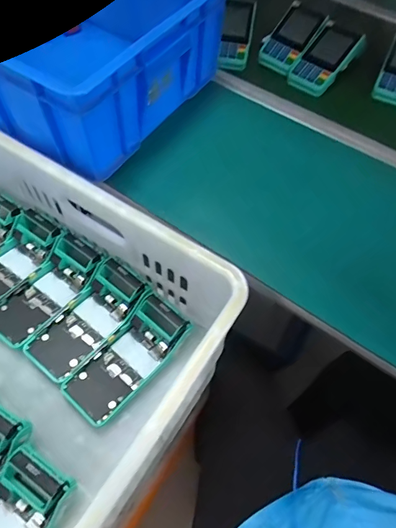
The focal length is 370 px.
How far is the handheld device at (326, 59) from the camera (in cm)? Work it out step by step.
Edge pixels: (349, 31), (302, 92)
True span ≈ 13.0 cm
Span in pixels = √((349 − 302)² + (92 − 31)²) = 77 px
Depth = focal length × true span / span in pixels = 370 × 13.0 / 77 = 62.5 cm
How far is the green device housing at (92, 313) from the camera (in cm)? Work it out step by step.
Edge pixels: (132, 272), (42, 371)
True span ≈ 17.6 cm
Span in pixels = √((132 − 42)² + (371 − 272)²) = 134 px
Depth = focal length × true span / span in pixels = 370 × 17.6 / 134 = 48.6 cm
